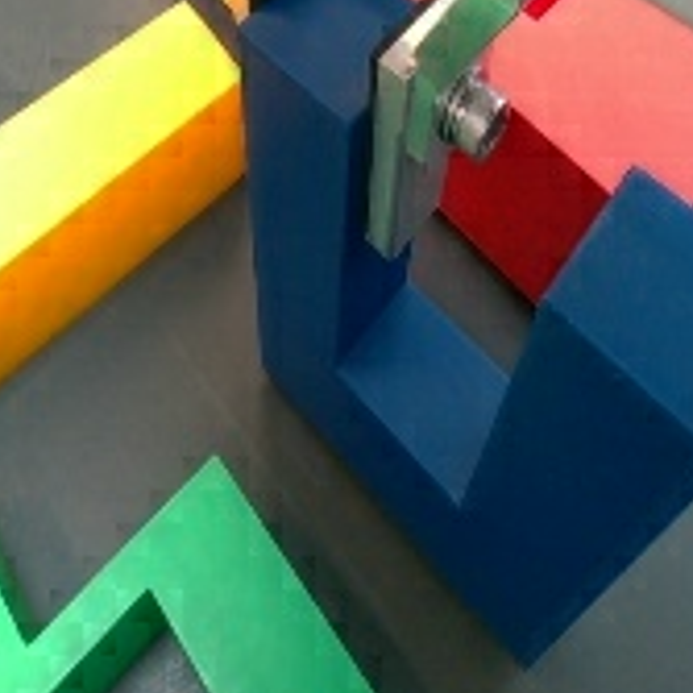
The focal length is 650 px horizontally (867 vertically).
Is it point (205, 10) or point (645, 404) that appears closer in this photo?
point (645, 404)

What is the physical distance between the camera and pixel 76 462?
0.633ft

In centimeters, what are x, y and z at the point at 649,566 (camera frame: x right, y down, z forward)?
(8.9, 4.8, 19.9)

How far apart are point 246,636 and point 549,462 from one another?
7.4 centimetres

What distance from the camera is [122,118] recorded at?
0.647ft

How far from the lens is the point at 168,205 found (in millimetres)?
215

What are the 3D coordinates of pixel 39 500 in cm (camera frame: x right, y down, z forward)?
(-9.1, 3.4, 18.7)

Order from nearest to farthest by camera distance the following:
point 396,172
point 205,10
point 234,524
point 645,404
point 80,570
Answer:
point 645,404, point 396,172, point 234,524, point 80,570, point 205,10

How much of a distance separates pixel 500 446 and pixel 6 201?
14.6 cm

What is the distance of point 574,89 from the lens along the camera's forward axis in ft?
0.641

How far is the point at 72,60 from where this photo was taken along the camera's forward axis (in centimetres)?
25.4

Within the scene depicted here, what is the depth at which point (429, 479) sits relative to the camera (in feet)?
0.573

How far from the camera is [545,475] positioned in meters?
0.135

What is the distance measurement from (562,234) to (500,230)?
0.080 ft

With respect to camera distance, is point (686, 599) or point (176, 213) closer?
point (686, 599)

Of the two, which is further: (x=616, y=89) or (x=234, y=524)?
(x=616, y=89)

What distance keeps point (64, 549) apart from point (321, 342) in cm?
8.6

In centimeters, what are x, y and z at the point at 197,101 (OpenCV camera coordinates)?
(-4.8, -5.9, 20.3)

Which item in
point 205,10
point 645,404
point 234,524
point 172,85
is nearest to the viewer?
point 645,404

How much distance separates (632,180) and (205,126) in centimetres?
13.5

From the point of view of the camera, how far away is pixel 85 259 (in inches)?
7.78

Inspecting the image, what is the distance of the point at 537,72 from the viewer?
0.197 metres

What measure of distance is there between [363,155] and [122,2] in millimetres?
189
